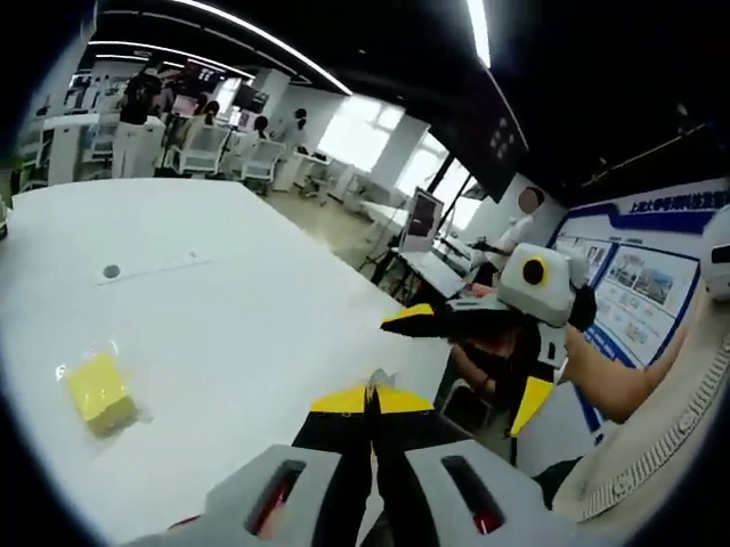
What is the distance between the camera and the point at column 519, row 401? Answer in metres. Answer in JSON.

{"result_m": 0.11}

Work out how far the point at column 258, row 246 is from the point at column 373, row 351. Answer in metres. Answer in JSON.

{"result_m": 0.42}

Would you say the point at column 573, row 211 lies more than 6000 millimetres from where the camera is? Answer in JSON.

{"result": false}

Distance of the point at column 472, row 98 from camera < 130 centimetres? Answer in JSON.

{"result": true}

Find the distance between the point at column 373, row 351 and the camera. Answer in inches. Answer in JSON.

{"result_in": 20}

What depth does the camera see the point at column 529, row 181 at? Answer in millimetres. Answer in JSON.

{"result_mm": 3705}

